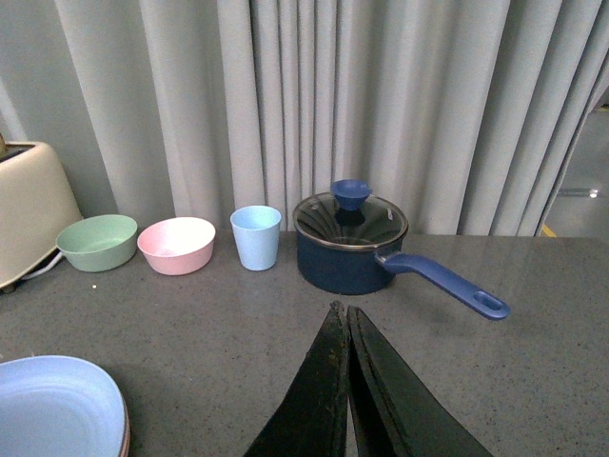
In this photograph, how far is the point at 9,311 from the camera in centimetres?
50.9

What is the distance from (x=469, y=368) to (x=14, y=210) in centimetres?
63.6

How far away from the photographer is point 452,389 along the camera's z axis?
410 mm

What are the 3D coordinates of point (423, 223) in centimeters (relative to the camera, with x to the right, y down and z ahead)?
(23.0, -1.9, 73.3)

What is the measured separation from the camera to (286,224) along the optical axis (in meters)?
0.71

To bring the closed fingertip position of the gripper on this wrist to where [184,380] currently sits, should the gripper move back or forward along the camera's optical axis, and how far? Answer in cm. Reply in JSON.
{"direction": "forward", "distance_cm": 31.5}

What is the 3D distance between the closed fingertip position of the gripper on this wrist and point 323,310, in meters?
0.43

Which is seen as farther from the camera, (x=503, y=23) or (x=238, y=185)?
(x=238, y=185)

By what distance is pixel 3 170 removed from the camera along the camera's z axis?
20.24 inches

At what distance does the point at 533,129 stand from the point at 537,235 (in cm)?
22.3

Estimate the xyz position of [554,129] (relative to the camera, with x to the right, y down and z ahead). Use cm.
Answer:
(39.4, -16.4, 59.3)

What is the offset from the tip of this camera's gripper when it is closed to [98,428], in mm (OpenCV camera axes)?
(-197, 157, 244)

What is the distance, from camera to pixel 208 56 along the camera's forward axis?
1.827 feet

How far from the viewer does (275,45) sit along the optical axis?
0.53m

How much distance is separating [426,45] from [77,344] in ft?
2.06

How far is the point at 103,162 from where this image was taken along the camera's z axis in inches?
25.53

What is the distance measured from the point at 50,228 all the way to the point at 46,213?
1.01 inches

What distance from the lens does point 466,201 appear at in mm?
702

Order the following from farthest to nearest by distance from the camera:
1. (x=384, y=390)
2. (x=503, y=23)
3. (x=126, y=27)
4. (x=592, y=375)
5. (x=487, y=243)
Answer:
(x=487, y=243)
(x=126, y=27)
(x=503, y=23)
(x=592, y=375)
(x=384, y=390)

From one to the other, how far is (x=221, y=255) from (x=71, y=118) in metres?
0.33

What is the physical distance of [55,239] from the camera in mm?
605

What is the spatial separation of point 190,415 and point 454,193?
21.31 inches

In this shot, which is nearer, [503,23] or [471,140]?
[503,23]

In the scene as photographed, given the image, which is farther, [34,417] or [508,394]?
[508,394]

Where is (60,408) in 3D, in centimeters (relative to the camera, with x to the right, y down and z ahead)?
(-23.8, 17.1, 36.5)

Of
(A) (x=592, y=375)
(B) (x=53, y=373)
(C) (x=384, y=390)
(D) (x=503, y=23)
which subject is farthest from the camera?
(D) (x=503, y=23)

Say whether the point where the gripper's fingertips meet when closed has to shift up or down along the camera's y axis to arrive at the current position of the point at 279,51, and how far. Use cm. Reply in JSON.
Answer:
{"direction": "up", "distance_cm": 28.3}
